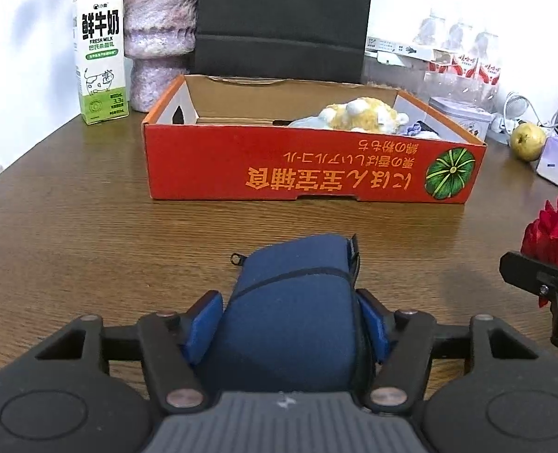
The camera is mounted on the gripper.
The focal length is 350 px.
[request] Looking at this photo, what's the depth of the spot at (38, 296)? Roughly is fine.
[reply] Approximately 19 cm
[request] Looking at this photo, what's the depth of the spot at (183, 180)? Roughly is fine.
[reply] Approximately 29 cm
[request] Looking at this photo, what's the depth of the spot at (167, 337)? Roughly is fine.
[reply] Approximately 9 cm
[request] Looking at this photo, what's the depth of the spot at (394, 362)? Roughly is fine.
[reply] Approximately 7 cm
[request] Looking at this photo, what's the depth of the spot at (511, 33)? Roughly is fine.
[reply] Approximately 52 cm
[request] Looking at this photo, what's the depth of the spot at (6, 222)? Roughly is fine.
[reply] Approximately 25 cm
